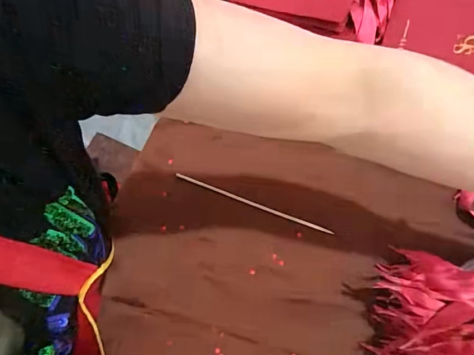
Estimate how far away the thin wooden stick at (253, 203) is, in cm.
42.7
